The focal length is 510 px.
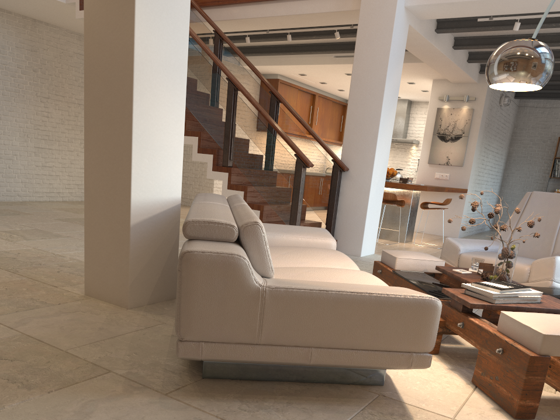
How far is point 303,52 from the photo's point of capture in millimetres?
9433

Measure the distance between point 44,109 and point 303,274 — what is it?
7699mm

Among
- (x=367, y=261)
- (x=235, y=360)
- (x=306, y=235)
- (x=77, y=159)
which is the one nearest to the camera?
(x=235, y=360)

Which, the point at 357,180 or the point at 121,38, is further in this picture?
the point at 357,180

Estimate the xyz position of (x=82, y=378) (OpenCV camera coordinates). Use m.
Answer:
(-0.87, 0.74, 2.15)

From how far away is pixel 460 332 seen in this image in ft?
9.02

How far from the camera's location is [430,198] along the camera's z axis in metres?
10.1

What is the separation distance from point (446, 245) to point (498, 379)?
92.3 inches

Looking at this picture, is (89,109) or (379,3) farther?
(379,3)

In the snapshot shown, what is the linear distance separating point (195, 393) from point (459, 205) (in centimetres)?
864

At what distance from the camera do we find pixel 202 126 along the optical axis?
6799mm

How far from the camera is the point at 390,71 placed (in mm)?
6295

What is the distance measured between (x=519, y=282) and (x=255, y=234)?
9.06 ft

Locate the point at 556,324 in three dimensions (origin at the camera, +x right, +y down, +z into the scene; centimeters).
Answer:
(125, 51, 226)

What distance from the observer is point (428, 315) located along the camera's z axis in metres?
2.12

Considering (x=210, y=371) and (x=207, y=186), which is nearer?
(x=210, y=371)

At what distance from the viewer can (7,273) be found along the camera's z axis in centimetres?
386

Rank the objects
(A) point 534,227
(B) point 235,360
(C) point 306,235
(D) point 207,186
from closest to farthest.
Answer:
(B) point 235,360
(C) point 306,235
(A) point 534,227
(D) point 207,186

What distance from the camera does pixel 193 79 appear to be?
653 cm

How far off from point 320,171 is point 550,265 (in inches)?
128

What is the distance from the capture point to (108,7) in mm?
3219

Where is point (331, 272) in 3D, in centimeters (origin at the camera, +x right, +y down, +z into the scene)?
(30, 35, 290)

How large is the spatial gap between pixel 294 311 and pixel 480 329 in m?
1.11
